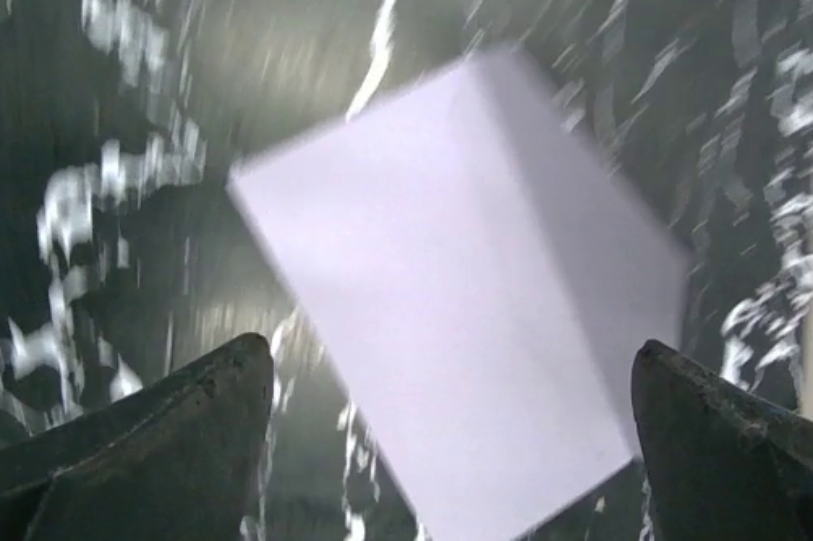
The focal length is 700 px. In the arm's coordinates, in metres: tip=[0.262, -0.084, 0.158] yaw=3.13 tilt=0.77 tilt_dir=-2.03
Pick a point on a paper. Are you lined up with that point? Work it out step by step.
Paper: at (480, 266)
Where the gripper would land if lowered straight down: (311, 244)
Gap right in the image: about 0.074 m
Gap up in the image: about -0.014 m
Image right, in the arm's axes = (cos(yaw), sin(yaw)) = (cos(3.13), sin(3.13)) = (-1.000, 0.012)
Image up, in the arm's axes = (-sin(yaw), cos(yaw)) = (-0.012, -1.000)
Move = gap right * image right + gap up * image up = 0.074 * (-1.000, 0.012) + (-0.014) * (-0.012, -1.000) = (-0.074, 0.015) m
Target = tip + move = (0.262, -0.084) + (-0.074, 0.015) = (0.188, -0.069) m
Distance to move = sqrt((-0.074)^2 + 0.015^2) = 0.076 m
Lined up (within 0.02 m)? 0.076 >= 0.02, so no
